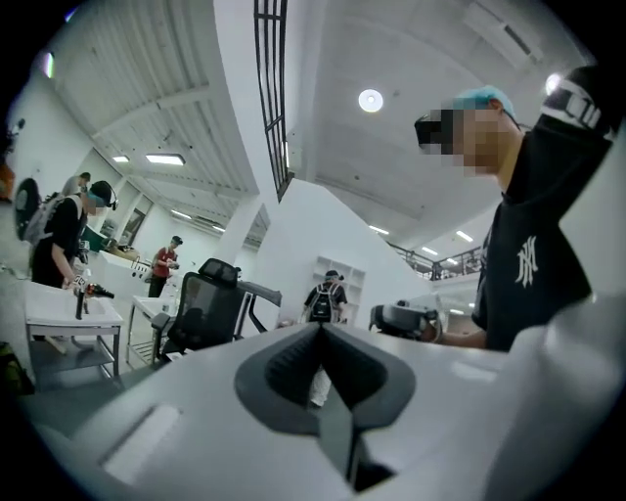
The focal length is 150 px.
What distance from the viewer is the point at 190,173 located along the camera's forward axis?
219.6cm

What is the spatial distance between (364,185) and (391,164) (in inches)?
54.94

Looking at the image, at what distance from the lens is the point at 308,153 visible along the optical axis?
12.387 feet

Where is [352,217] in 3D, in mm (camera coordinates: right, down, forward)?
(775, -711, 3166)

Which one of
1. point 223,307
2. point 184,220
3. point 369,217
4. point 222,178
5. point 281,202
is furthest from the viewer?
point 369,217

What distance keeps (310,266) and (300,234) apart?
68.0cm

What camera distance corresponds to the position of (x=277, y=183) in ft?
9.771

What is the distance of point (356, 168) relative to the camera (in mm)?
4889

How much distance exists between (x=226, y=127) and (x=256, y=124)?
14.94 inches

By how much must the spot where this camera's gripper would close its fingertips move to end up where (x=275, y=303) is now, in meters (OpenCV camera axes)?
(-0.443, 0.505, 1.321)

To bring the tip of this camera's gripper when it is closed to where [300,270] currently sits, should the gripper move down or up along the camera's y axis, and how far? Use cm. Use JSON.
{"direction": "down", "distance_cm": 33.1}

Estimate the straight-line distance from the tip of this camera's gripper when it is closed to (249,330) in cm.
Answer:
149.8

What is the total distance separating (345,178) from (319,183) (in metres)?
1.201

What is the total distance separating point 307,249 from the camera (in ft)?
9.226

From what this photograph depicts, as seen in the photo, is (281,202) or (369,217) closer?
(281,202)

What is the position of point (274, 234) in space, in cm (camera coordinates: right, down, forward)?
(-87.0, -31.1, 288.2)

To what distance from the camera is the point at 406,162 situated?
13.162ft

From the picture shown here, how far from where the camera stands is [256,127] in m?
1.321

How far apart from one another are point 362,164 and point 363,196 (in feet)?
5.081

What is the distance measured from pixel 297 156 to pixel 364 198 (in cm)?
326.5

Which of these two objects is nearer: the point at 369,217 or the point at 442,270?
the point at 442,270

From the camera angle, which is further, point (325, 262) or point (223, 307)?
point (325, 262)

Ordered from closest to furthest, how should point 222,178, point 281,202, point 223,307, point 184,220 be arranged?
point 223,307 → point 222,178 → point 281,202 → point 184,220

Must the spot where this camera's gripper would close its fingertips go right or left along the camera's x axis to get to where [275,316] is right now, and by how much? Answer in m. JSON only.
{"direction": "left", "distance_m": 0.443}

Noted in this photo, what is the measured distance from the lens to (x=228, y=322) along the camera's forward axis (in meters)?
1.124

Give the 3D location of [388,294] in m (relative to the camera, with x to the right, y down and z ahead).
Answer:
(1.485, 0.927, 2.829)

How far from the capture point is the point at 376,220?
23.474 feet
